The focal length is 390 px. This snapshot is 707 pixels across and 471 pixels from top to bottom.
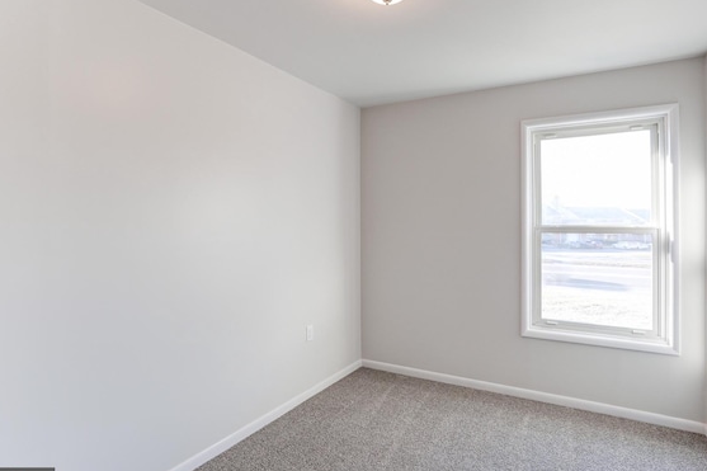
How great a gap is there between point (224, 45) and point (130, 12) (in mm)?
544

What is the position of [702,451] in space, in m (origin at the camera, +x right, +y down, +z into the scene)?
(2.10, 1.30, 2.30)

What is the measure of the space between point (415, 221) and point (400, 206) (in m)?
0.20

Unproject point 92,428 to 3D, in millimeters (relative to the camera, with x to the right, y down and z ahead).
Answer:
(-1171, 866, 1858)

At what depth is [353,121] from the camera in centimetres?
368

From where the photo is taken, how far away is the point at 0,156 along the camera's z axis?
1.57 metres

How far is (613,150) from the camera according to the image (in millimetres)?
2823

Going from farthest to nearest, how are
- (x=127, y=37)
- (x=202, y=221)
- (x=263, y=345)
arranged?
(x=263, y=345), (x=202, y=221), (x=127, y=37)

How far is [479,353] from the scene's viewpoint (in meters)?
3.26

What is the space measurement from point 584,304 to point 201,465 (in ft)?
9.28

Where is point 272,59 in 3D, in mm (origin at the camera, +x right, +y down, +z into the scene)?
(-539, -1183, 2636)

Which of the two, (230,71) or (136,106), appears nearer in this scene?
(136,106)

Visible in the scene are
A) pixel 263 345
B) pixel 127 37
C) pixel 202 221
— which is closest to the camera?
pixel 127 37

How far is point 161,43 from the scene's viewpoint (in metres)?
2.09

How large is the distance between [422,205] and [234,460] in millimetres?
2328

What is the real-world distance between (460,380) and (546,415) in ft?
2.41

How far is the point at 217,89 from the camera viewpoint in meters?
2.39

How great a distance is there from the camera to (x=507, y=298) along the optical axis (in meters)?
3.12

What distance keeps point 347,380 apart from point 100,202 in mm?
2437

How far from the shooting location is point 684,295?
2.51 meters

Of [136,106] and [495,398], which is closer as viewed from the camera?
[136,106]

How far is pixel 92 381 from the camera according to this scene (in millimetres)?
1854
